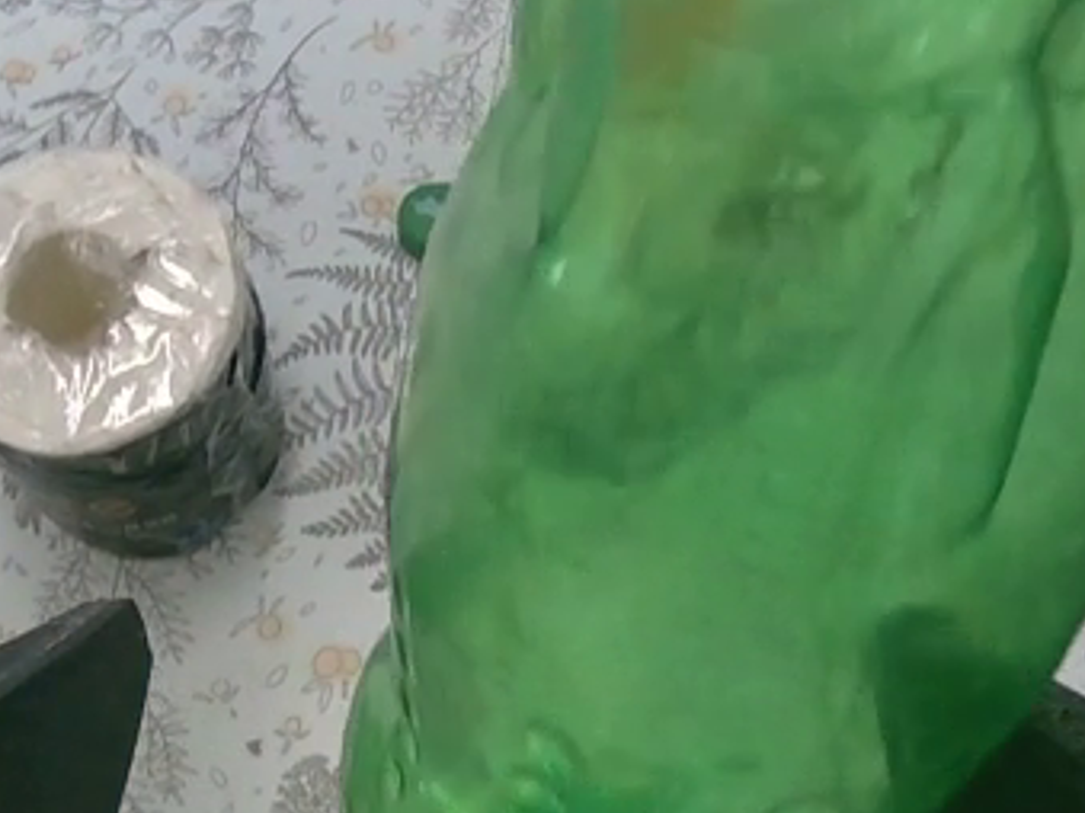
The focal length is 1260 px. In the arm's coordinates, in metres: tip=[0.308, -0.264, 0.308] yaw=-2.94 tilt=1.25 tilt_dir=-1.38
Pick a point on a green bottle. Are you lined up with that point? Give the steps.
Green bottle: at (852, 248)
Spot straight below the gripper: (507, 636)
Offset right in the image ≈ 0.017 m
Offset up in the image ≈ 0.000 m
Image right, in the arm's axes = (cos(yaw), sin(yaw)) = (cos(-2.94), sin(-2.94)) = (-0.980, -0.200)
Image up, in the arm's axes = (-sin(yaw), cos(yaw)) = (0.200, -0.980)
Move = offset right × image right + offset up × image up = 0.017 × (-0.980, -0.200) + 0.000 × (0.200, -0.980) = (-0.017, -0.003) m
Goal = tip + move = (0.308, -0.264) + (-0.017, -0.003) = (0.291, -0.267) m
Distance to move = √((-0.017)² + (-0.003)²) = 0.017 m
Lined up (within 0.02 m)? 0.017 < 0.02, so yes
